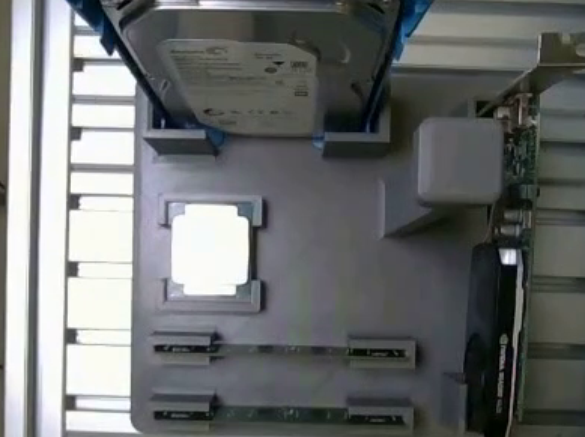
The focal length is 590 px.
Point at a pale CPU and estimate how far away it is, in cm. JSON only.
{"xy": [212, 251], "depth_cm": 32.5}
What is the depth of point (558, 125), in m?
0.342
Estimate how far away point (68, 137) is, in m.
0.348
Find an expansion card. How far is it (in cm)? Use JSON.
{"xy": [500, 325], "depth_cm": 26.5}
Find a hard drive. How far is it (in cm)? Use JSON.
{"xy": [250, 47], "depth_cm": 21.8}
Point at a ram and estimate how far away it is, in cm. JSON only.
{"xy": [283, 415], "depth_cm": 34.0}
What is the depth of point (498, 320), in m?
0.265
